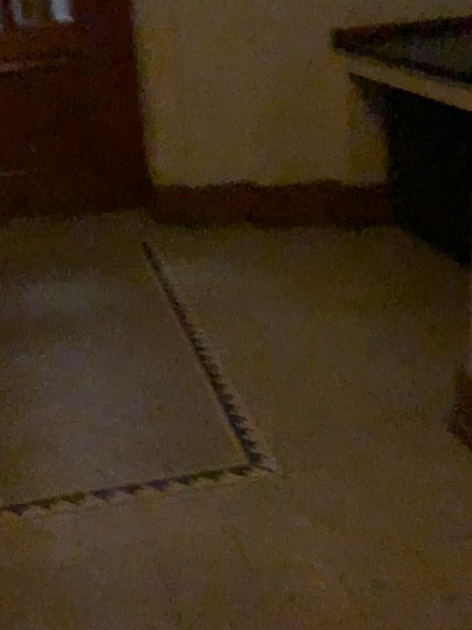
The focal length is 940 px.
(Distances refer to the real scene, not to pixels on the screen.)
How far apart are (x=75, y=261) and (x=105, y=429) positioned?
1.75 meters

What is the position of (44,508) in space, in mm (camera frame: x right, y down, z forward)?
(-533, 537, 2598)

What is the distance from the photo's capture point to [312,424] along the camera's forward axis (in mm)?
2940

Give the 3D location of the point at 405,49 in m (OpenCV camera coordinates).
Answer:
(0.79, -1.23, 4.40)

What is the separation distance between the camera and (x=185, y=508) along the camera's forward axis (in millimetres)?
2573

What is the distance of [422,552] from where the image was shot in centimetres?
232

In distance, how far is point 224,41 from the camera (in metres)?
4.69

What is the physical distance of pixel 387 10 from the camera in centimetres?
456

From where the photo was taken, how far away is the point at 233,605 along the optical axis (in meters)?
2.18

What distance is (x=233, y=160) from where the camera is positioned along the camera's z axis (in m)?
4.90

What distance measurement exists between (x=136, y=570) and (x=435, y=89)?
8.34ft

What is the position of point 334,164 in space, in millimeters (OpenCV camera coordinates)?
(496, -757, 4751)

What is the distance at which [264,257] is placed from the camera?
448 cm

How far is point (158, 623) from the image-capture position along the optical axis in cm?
213
